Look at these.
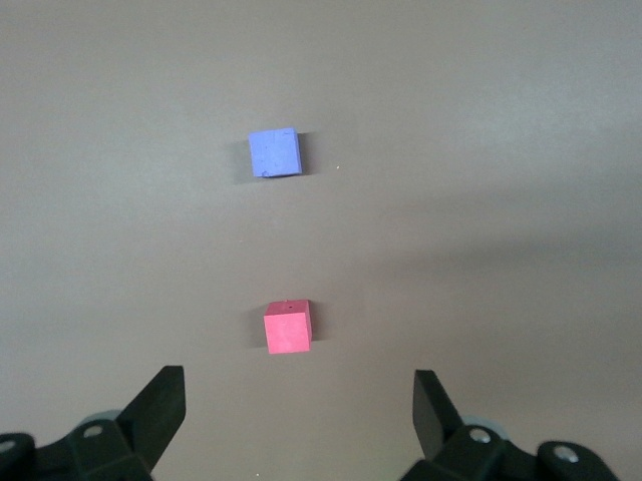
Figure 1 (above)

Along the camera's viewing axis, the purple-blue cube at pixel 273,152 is 0.513 metres out.
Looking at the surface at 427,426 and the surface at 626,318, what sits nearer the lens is the surface at 427,426.
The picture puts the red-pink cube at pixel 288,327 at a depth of 0.554 metres.
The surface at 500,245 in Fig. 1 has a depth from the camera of 0.587 metres.
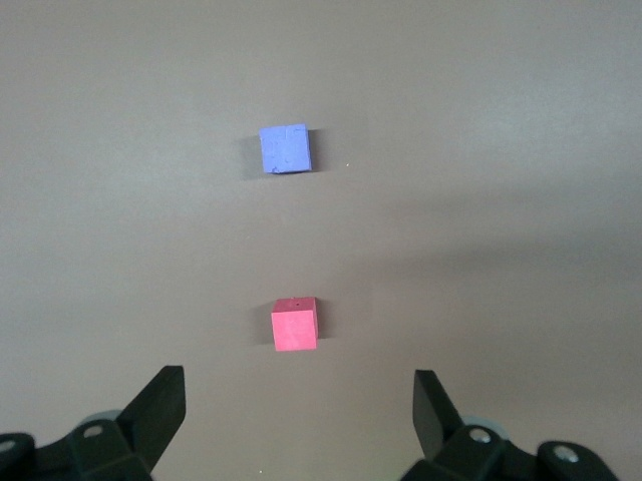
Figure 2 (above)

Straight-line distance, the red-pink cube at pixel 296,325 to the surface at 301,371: 0.117 metres.
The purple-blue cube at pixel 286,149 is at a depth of 0.510 metres.
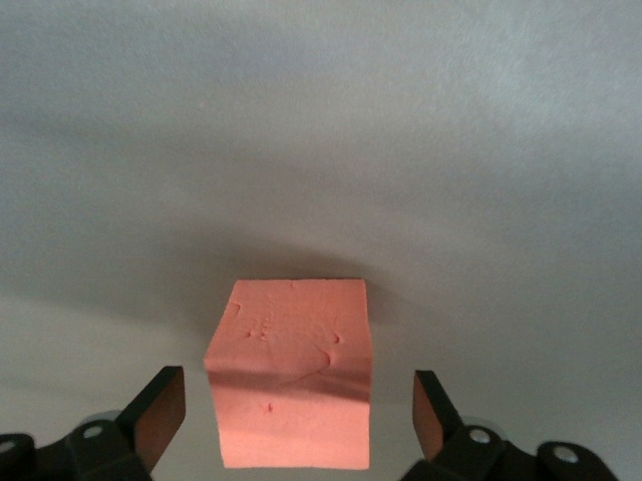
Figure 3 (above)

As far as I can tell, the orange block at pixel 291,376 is 0.133 metres from the camera.
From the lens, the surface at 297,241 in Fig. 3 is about 0.178 metres away.
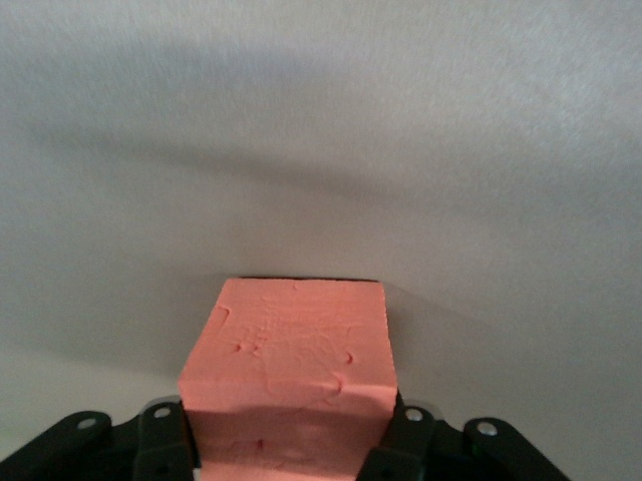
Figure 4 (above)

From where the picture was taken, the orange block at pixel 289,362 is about 0.115 metres away.
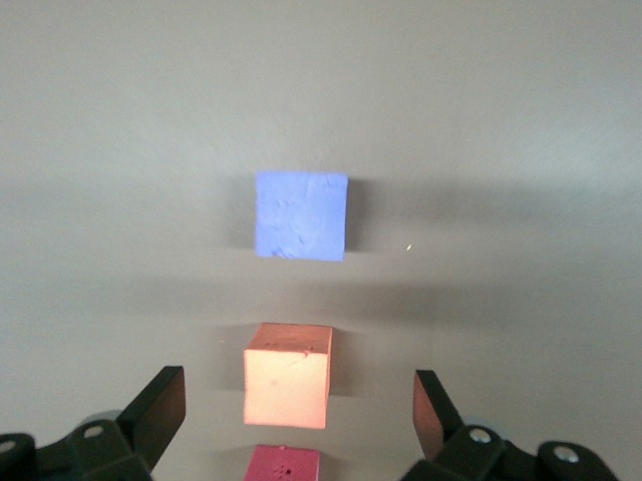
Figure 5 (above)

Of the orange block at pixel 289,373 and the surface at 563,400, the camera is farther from the surface at 563,400.
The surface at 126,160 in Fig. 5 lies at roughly 0.322 metres from the camera.
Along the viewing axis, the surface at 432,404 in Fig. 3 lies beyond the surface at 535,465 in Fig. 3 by 0.025 metres.
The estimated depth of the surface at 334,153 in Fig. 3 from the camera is 0.160 metres.
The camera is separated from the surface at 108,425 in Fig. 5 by 0.107 metres.
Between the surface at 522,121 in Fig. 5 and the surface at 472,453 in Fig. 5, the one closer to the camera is the surface at 472,453 in Fig. 5.
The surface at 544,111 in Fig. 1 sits 0.553 metres from the camera.
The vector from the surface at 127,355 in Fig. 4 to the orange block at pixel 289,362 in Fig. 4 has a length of 0.106 metres.
